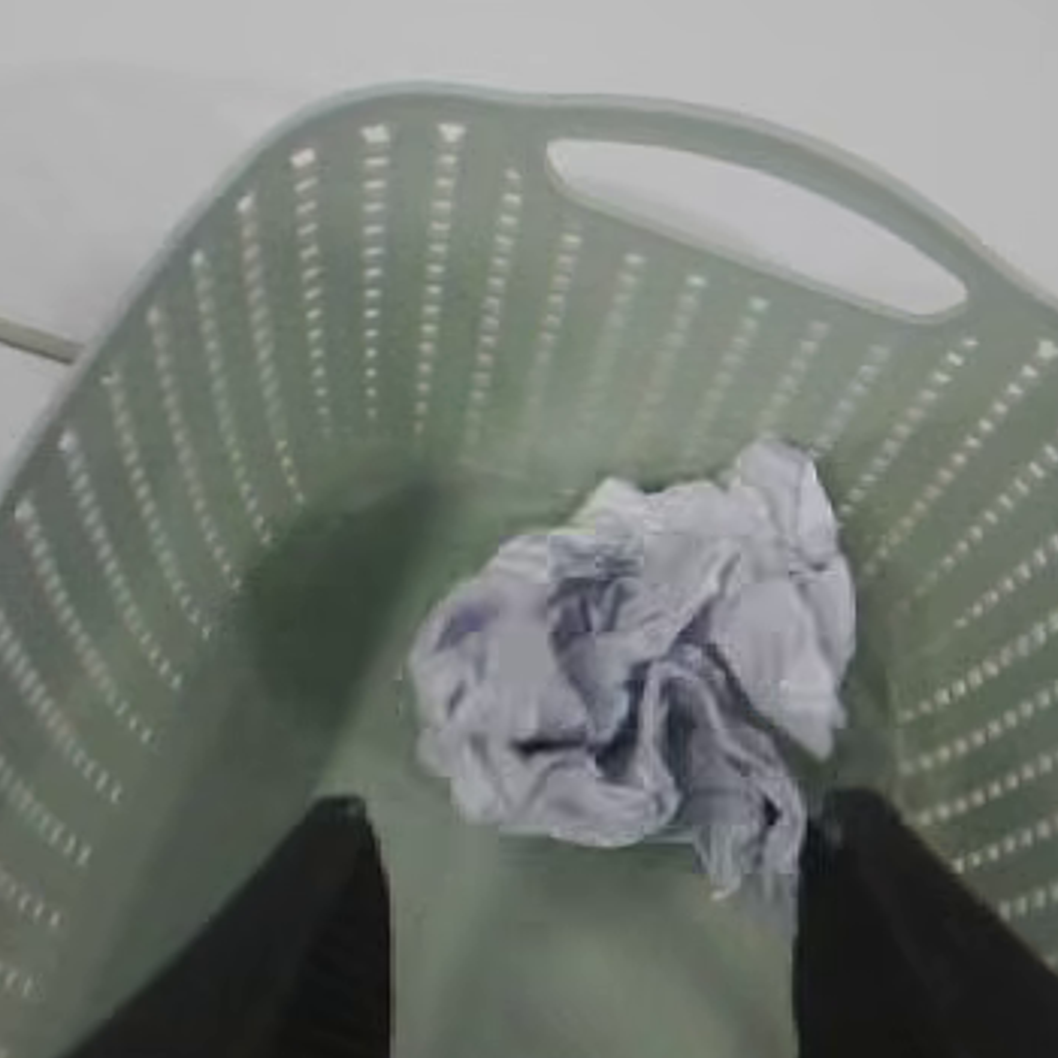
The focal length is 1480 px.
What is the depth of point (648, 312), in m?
0.247
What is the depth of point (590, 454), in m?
0.281
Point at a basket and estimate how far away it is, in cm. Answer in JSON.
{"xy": [231, 406], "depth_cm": 23.6}
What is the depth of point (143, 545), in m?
0.224
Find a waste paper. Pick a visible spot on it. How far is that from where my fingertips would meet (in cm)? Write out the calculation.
Where the fingertips would meet: pixel (589, 838), depth ≈ 12.1 cm
Waste paper: pixel (639, 660), depth ≈ 23.7 cm
Ahead = object depth - fingertip depth = 23.7 - 12.1 = 11.6 cm
Right of the fingertips ≈ 0.7 cm
Down from the fingertips ≈ -0.4 cm
Distance = √(ahead² + right² + down²) = √(11.6² + 0.7² + (-0.4)²) = 11.6 cm
